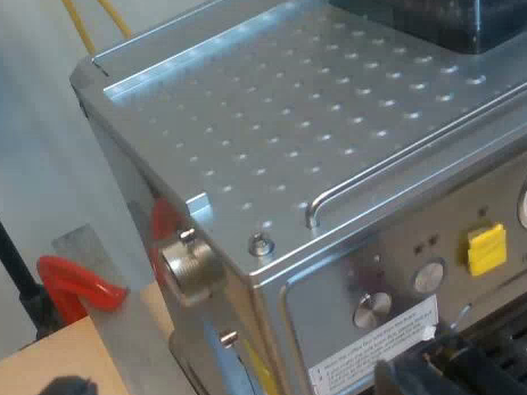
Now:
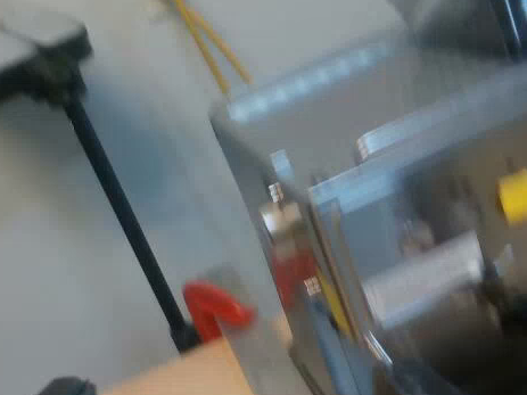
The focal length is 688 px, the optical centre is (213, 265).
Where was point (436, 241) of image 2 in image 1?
[393, 309]
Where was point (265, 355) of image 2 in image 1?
[142, 349]
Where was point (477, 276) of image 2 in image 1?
[432, 342]
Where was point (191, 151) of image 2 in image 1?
[30, 76]
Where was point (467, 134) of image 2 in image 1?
[441, 184]
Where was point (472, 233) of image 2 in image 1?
[432, 295]
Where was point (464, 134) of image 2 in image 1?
[439, 185]
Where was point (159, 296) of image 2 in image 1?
[4, 258]
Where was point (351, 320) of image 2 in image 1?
out of view
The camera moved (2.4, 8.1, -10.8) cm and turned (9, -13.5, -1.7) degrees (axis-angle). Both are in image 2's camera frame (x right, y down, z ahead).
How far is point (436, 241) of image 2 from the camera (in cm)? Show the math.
Match in image 1: (393, 309)
Lens distortion: small
Corrected for the turn = (393, 309) rotated by (-9, 13.5, 1.7) degrees = (586, 439)
Parallax in y = 439 − 241 = 198 px
Pixels from centre = 439 − 265 = 174 px
Depth = (focal length × move down − pixels from centre × move ahead) ÷ parallax = (688 × 8.1 − 174 × (-10.8)) ÷ 198 = (5572.8 − (-1879.2)) ÷ 198 = 7452 ÷ 198 = 37.6 cm
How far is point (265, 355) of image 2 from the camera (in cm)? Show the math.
Match in image 1: (142, 349)
Lens distortion: small
Corrected for the turn = (142, 349) rotated by (-9, 13.5, 1.7) degrees = (301, 463)
Parallax in y = 463 − 355 = 108 px
Pixels from centre = 463 − 265 = 198 px
Depth = (focal length × move down − pixels from centre × move ahead) ÷ parallax = (688 × 8.1 − 198 × (-10.8)) ÷ 108 = (5572.8 − (-2138.4)) ÷ 108 = 7711.2 ÷ 108 = 71.4 cm
